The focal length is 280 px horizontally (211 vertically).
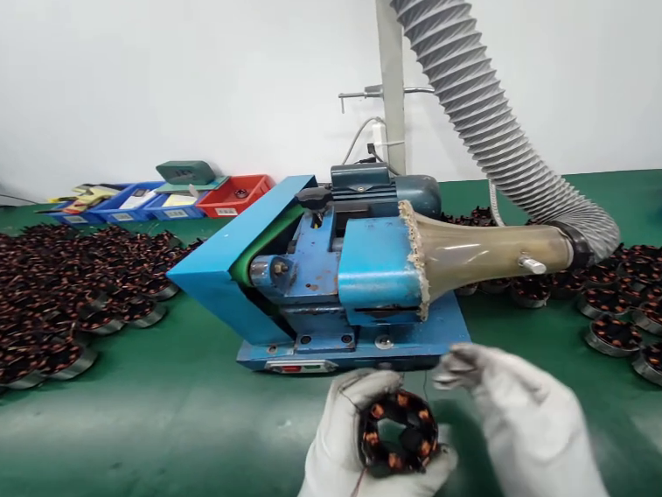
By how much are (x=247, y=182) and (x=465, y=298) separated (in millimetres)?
715

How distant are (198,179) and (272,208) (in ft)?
1.904

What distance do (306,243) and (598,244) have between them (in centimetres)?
31.2

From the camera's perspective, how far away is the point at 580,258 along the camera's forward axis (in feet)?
0.858

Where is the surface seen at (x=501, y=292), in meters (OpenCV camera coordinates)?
(0.258, 0.088, 0.403)

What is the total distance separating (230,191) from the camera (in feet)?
2.768

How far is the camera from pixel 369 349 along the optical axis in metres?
0.334

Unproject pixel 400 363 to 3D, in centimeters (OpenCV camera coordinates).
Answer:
(8.2, 17.6, 33.5)

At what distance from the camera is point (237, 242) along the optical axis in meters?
0.271

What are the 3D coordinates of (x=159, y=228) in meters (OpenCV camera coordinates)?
(-0.392, -0.064, 0.698)

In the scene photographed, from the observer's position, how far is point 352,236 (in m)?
0.304

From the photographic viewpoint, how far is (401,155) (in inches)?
24.08

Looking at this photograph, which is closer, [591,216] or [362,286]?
[362,286]

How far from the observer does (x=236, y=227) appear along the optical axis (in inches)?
12.20

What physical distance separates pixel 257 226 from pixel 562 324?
0.440 m

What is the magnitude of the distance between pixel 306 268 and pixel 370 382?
0.146 metres

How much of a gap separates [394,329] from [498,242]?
186 millimetres

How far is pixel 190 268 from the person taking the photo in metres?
0.246

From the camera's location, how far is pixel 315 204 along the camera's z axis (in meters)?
0.334
